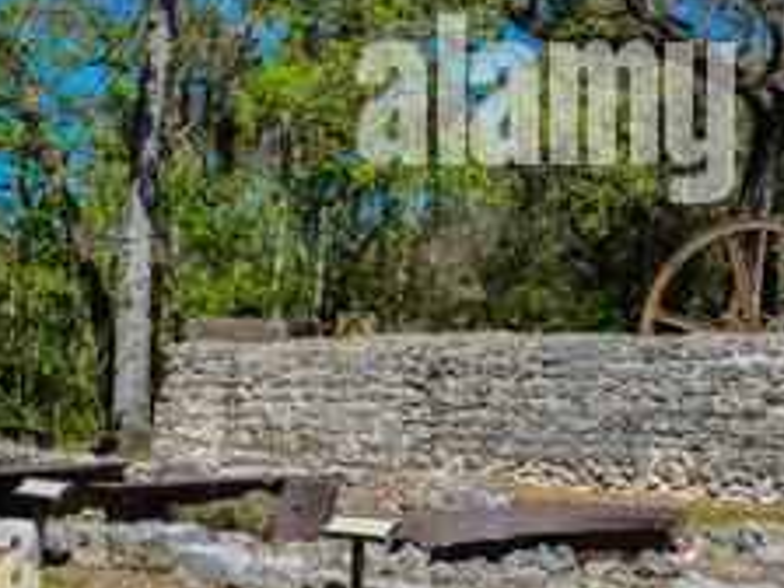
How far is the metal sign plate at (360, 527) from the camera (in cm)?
514.5
